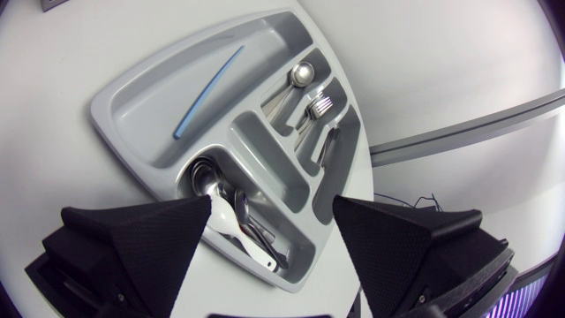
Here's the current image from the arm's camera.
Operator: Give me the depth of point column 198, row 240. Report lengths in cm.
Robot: It's roughly 9 cm from the lens.
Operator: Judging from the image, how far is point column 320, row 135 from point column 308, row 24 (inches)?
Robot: Roughly 15 in in a straight line.
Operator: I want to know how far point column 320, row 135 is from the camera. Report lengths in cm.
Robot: Approximately 32 cm.
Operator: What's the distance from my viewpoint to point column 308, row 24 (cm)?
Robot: Estimated at 49 cm.
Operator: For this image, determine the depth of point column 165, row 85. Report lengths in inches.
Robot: Its depth is about 7 in.
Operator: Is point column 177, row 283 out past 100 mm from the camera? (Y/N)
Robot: N.
